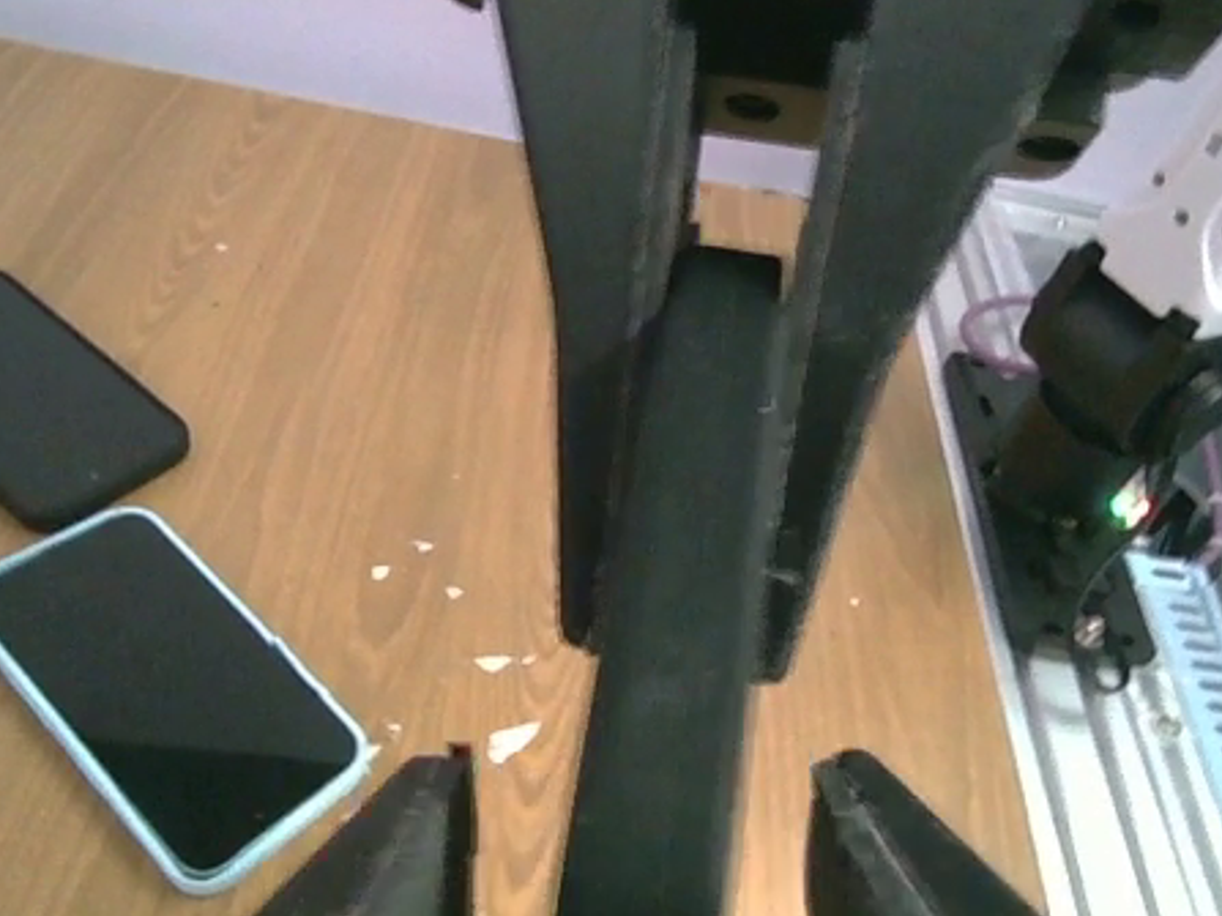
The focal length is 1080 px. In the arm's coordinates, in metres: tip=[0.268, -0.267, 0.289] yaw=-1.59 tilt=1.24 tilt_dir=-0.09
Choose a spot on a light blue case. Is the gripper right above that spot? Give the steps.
Light blue case: at (66, 736)
Where the gripper would land: (638, 819)
Offset right in the picture ≈ -0.143 m
Offset up in the picture ≈ 0.137 m
Picture right, in the arm's axes = (cos(yaw), sin(yaw)) = (cos(-1.59), sin(-1.59)) = (-0.019, -1.000)
Picture up, in the arm's axes = (-sin(yaw), cos(yaw)) = (1.000, -0.019)
Move = offset right × picture right + offset up × picture up = -0.143 × (-0.019, -1.000) + 0.137 × (1.000, -0.019) = (0.140, 0.140) m
Target = tip + move = (0.268, -0.267) + (0.140, 0.140) = (0.408, -0.127) m
Distance to move = √(0.140² + 0.140²) = 0.198 m
Lined up (within 0.02 m)? 0.198 ≥ 0.02, so no
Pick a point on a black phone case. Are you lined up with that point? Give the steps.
Black phone case: at (61, 512)
Where the gripper would land: (638, 819)
Offset right in the picture ≈ -0.177 m
Offset up in the picture ≈ 0.231 m
Picture right, in the arm's axes = (cos(yaw), sin(yaw)) = (cos(-1.59), sin(-1.59)) = (-0.019, -1.000)
Picture up, in the arm's axes = (-sin(yaw), cos(yaw)) = (1.000, -0.019)
Move = offset right × picture right + offset up × picture up = -0.177 × (-0.019, -1.000) + 0.231 × (1.000, -0.019) = (0.234, 0.173) m
Target = tip + move = (0.268, -0.267) + (0.234, 0.173) = (0.502, -0.094) m
Distance to move = √(0.234² + 0.173²) = 0.291 m
Lined up (within 0.02 m)? 0.291 ≥ 0.02, so no
